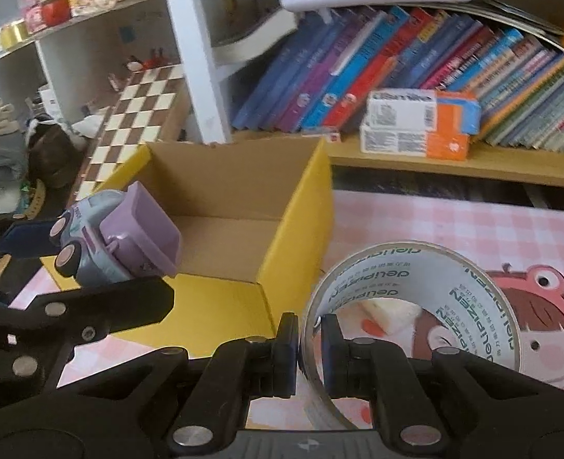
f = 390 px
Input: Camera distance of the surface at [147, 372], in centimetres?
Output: Approximately 8.2 centimetres.
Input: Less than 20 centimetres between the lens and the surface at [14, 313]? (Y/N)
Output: Y
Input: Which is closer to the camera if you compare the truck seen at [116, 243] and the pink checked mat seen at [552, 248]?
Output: The truck is in front.
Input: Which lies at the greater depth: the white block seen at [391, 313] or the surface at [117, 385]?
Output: The white block seen at [391, 313], I'd say.
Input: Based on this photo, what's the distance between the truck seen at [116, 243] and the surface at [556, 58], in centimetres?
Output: roughly 53.1 centimetres
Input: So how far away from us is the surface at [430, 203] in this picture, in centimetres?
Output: It's roughly 47.4 centimetres from the lens.
